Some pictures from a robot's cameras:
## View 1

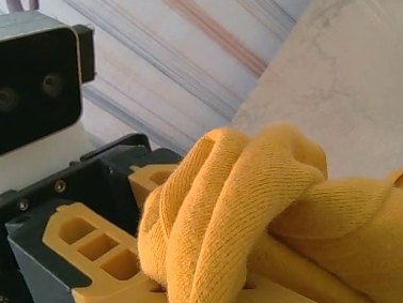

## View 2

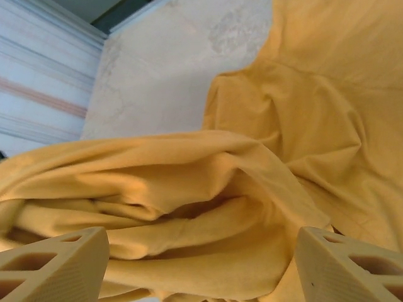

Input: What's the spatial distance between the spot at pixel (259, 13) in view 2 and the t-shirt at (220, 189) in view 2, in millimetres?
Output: Approximately 325 mm
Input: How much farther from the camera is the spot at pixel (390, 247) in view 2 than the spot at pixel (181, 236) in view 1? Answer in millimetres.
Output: 129 mm
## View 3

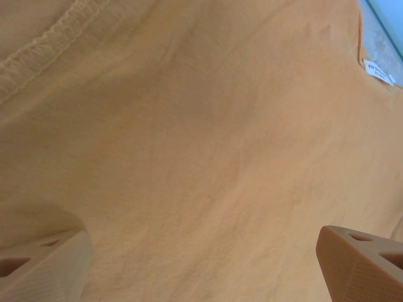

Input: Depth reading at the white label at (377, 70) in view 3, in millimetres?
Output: Approximately 258 mm
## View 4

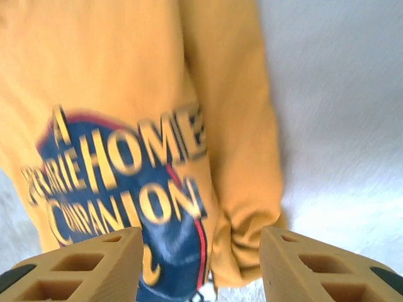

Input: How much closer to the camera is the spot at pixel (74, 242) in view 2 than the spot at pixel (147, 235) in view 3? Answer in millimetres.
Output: 38 mm
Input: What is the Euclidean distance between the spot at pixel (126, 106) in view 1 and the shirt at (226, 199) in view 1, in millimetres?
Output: Approximately 715 mm
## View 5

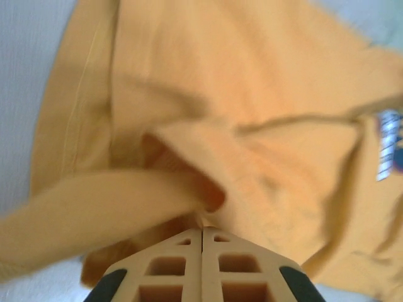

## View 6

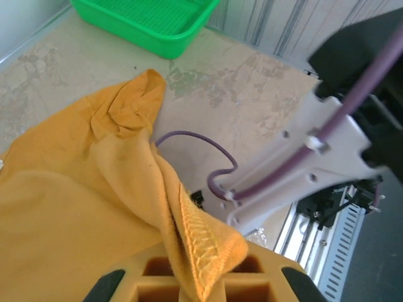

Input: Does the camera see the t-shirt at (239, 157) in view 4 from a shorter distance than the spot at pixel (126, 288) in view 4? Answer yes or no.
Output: No
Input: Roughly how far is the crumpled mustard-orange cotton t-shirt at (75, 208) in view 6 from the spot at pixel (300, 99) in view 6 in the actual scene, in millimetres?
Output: Approximately 533 mm
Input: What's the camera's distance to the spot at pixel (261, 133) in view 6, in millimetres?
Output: Approximately 541 mm
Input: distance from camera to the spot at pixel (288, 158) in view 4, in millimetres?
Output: Approximately 138 mm
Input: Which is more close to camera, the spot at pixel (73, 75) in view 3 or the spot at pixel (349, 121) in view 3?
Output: The spot at pixel (73, 75) in view 3
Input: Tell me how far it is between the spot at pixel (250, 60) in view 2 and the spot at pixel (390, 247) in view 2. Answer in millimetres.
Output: Approximately 277 mm
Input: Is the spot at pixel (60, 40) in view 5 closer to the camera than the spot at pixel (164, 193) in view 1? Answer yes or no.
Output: No
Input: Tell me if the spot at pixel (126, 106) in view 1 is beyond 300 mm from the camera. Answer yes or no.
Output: Yes
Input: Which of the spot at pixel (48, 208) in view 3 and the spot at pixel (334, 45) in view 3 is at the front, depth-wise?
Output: The spot at pixel (48, 208) in view 3
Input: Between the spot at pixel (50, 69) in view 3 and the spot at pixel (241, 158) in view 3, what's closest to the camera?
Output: The spot at pixel (50, 69) in view 3
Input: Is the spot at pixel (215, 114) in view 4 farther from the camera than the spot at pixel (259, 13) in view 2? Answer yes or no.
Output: No
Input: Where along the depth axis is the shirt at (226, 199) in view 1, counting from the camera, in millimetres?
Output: Approximately 70 mm
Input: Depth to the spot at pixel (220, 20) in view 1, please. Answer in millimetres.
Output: Approximately 783 mm
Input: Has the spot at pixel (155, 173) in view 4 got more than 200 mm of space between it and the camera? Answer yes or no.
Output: No
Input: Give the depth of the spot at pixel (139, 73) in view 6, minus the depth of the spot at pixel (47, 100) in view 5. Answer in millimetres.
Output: 451 mm
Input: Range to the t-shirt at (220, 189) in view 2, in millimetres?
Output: Approximately 156 mm
